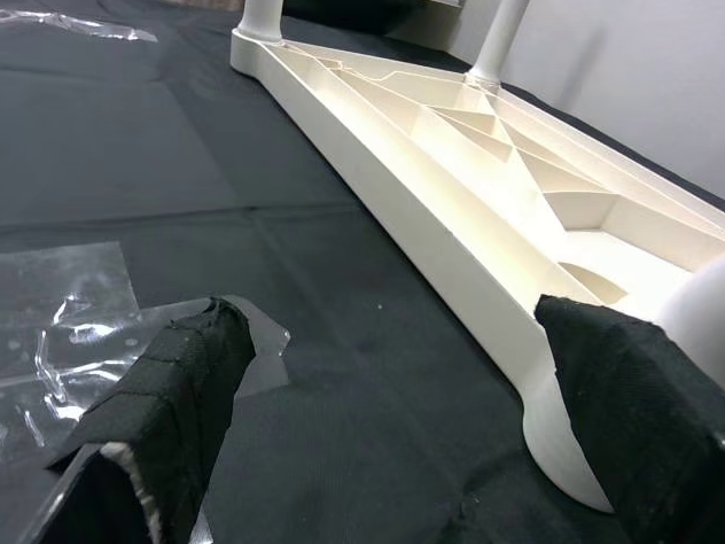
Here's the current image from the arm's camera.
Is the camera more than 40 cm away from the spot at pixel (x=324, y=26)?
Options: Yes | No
Yes
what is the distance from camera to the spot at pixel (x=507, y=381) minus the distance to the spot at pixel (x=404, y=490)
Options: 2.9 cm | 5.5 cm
5.5 cm
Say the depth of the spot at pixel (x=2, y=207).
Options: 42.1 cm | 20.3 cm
20.3 cm
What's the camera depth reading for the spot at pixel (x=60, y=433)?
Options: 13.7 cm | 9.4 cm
13.7 cm
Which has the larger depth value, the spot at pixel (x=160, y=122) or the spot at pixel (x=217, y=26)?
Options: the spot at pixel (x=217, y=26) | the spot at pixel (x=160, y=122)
the spot at pixel (x=217, y=26)
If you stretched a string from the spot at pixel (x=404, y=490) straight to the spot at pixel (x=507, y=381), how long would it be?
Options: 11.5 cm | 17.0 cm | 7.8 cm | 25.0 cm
7.8 cm
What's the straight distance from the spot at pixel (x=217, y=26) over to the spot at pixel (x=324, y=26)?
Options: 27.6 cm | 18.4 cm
27.6 cm
